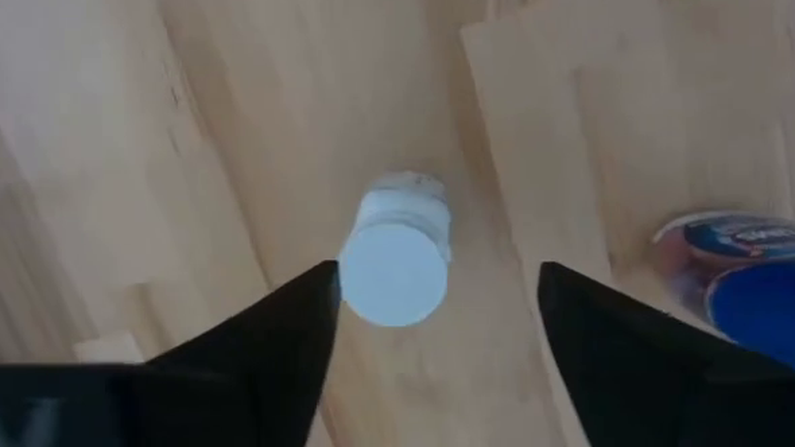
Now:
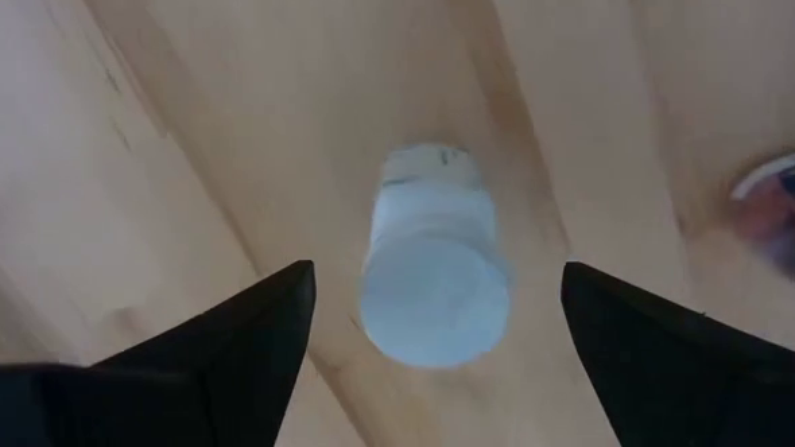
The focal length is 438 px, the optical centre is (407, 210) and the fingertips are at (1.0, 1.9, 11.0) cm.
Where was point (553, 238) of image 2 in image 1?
[507, 258]
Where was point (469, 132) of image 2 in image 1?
[445, 168]
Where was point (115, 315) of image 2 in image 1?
[134, 289]
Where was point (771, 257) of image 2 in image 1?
[678, 291]
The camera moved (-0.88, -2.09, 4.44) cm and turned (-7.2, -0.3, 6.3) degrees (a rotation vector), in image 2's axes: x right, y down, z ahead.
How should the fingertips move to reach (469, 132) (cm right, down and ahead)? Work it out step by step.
In image 1: (445, 168)
Lens distortion: small
Corrected for the turn = (445, 168) rotated by (7.2, 0.3, -6.3) degrees = (440, 107)
Disparity in x = 440 - 469 = -29 px
Pixels from centre = 440 - 407 = 33 px
Depth = (focal length * move right - pixels from centre * move ahead) / disparity = (438 * (-0.88) - 33 * 4.44) / (-29) = (-385.44 - 146.52) / (-29) = -531.96 / (-29) = 18.3 cm
Right of the camera = (x - centre x) * depth / focal length = (469 - 407) * 18.3 / 438 = 2.6 cm
Down from the camera = (y - centre y) * depth / focal length = (132 - 210) * 18.3 / 438 = -3.3 cm
Offset = (right, down, depth) - fingertips = (2.6, -3.3, 18.3) - (1.0, 1.9, 11.0) = (1.6, -5.2, 7.3) cm
If I closed now, would that point be between the fingertips? no
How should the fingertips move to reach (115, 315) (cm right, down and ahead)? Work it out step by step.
In image 1: (134, 289)
Lens distortion: small
Corrected for the turn = (134, 289) rotated by (7.2, 0.3, -6.3) degrees = (149, 262)
Disparity in y = 262 - 315 = -53 px
Pixels from centre = 262 - 210 = 52 px
Depth = (focal length * move down - pixels from centre * move ahead) / disparity = (438 * (-2.09) - 52 * 4.44) / (-53) = (-915.42 - 230.88) / (-53) = -1146.3 / (-53) = 21.6 cm
Right of the camera ≈ -14.6 cm
Down from the camera ≈ 5.3 cm
Offset = (right, down, depth) - fingertips = (-14.6, 5.3, 21.6) - (1.0, 1.9, 11.0) = (-15.6, 3.4, 10.6) cm
If I closed now, would that point be between the fingertips? no
